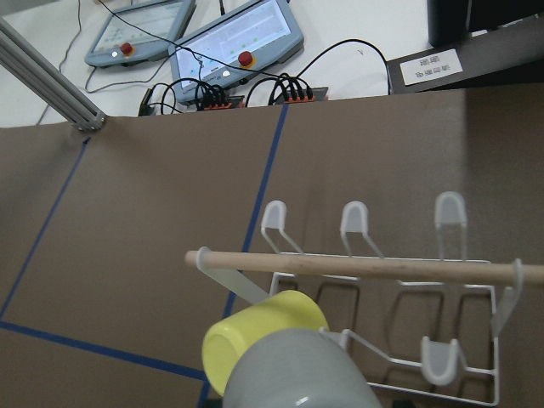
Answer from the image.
the point at 388,65 camera distance - 0.620 m
the point at 250,70 camera depth - 0.793 m
viewer distance to the point at 250,349 - 0.181 m
the point at 332,154 distance from lens - 0.533 m
more distant of the point at 139,47 / the point at 85,121 - The point at 139,47
camera range to the point at 82,149 - 0.747 m
